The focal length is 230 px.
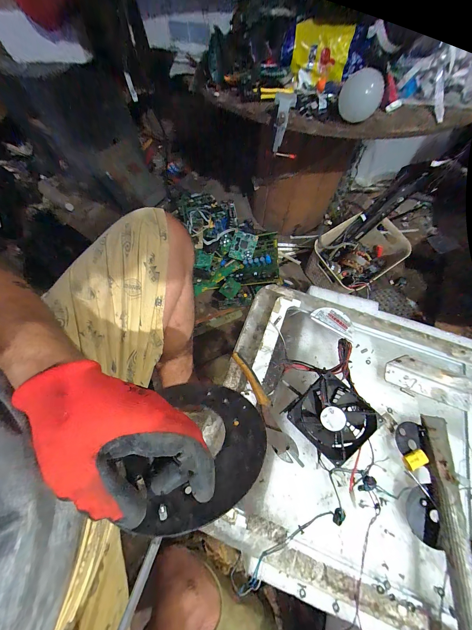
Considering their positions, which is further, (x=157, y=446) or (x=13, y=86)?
(x=13, y=86)

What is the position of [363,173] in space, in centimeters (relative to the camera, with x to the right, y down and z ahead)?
(62.6, -69.3, 114.7)

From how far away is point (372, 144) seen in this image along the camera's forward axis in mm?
1018

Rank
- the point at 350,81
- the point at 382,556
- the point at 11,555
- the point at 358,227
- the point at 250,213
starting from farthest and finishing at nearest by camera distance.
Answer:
the point at 250,213 → the point at 358,227 → the point at 350,81 → the point at 382,556 → the point at 11,555

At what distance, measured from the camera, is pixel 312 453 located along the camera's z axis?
1.138 ft

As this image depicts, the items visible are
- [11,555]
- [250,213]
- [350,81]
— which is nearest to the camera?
[11,555]

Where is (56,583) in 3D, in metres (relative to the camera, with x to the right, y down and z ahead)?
(-0.139, 0.208, 0.181)

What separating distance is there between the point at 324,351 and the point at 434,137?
121.3 centimetres

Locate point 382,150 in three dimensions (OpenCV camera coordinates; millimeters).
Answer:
(663, -743, 1053)

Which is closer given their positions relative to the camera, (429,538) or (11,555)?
(11,555)

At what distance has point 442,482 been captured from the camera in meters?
0.307

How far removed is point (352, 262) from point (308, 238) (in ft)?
0.837

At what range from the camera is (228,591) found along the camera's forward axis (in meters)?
0.455

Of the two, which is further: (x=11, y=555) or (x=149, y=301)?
(x=149, y=301)

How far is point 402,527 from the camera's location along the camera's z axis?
314 mm

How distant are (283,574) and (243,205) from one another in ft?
3.328

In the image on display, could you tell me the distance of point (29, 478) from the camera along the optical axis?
0.590 ft

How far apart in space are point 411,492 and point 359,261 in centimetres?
59.5

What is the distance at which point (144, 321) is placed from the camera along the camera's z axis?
1.128ft

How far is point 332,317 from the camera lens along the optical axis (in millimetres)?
442

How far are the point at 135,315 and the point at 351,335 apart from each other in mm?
368

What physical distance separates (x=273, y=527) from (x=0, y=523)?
0.954 ft

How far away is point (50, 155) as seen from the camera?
0.952 metres
